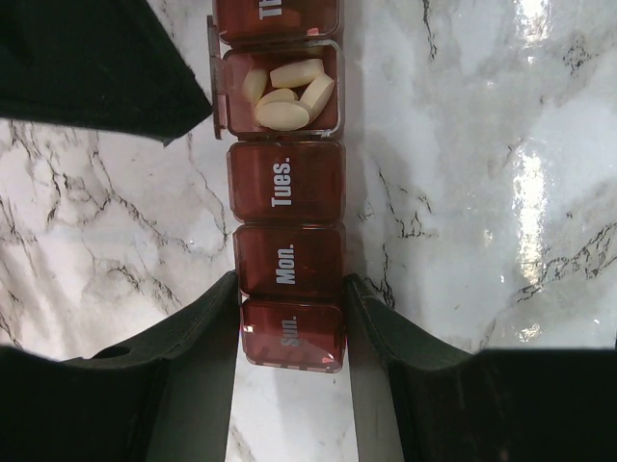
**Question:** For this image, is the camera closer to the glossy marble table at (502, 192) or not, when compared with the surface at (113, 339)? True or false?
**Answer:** true

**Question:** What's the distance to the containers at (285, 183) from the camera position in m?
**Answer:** ~0.124 metres

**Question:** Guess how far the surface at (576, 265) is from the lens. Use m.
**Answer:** ~0.129 metres

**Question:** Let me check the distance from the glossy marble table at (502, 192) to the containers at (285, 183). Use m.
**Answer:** ~0.074 metres

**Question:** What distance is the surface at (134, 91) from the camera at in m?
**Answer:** ~0.077 metres

